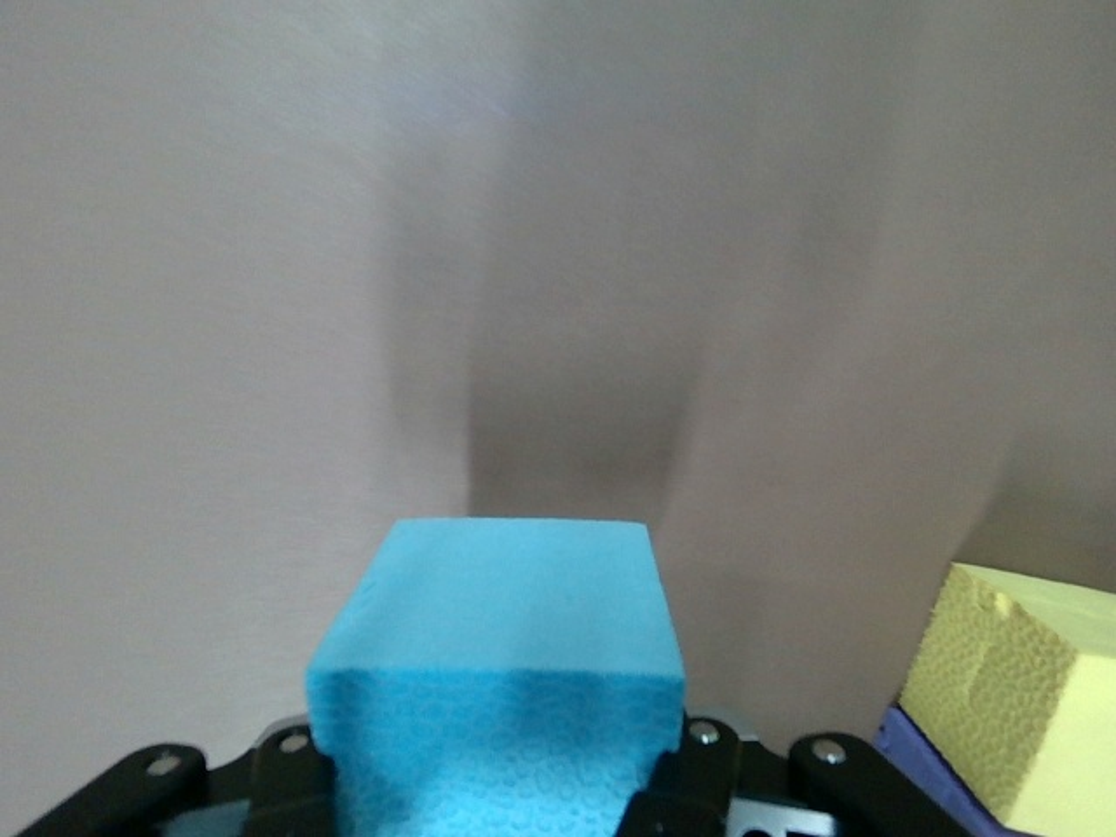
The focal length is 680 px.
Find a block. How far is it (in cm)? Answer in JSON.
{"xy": [497, 680], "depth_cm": 10.0}
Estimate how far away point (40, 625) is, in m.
0.21
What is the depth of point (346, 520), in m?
0.21
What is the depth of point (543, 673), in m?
0.10
